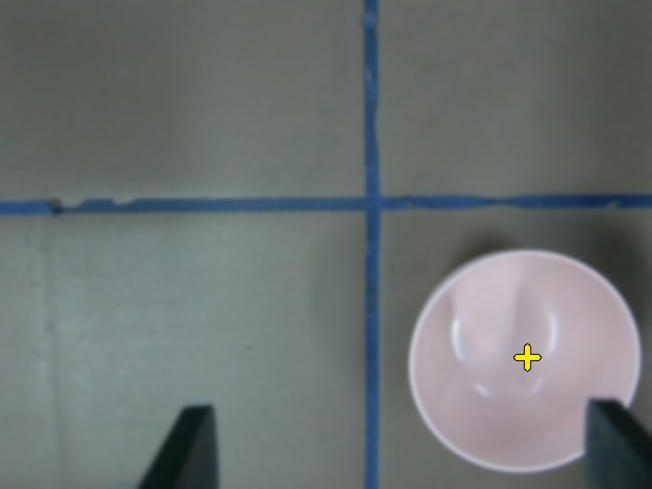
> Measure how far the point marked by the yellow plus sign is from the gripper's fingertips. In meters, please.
Estimated at 0.325 m.
